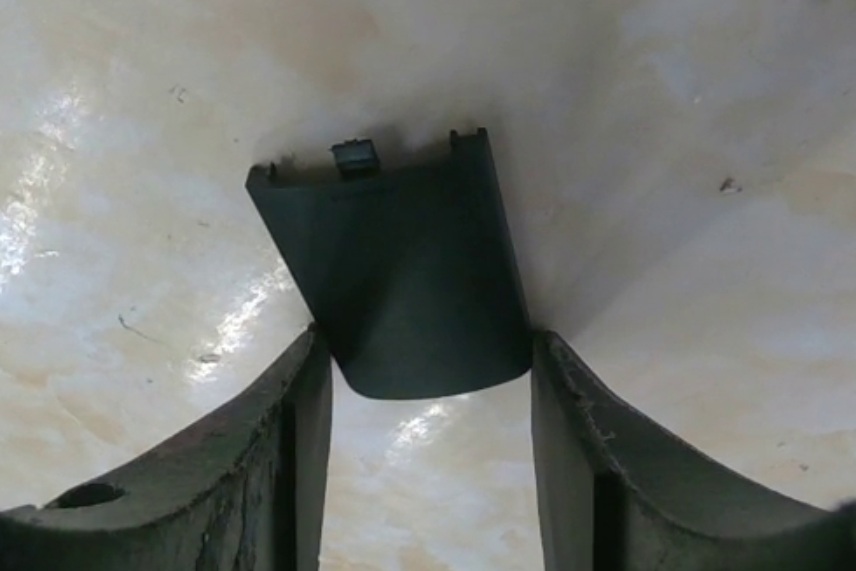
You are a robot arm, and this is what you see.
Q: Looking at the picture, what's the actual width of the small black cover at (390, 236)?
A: Approx. 3.8 centimeters.
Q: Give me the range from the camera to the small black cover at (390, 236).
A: Approx. 12.4 centimeters.
